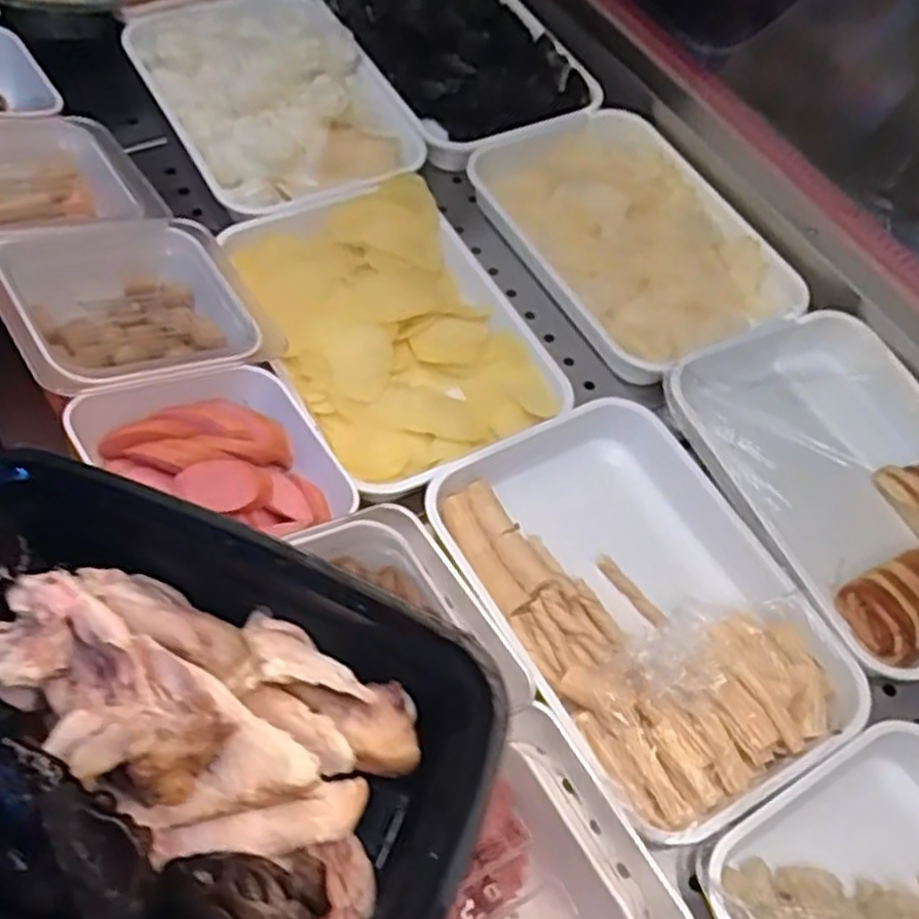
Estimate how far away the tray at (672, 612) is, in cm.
55.4
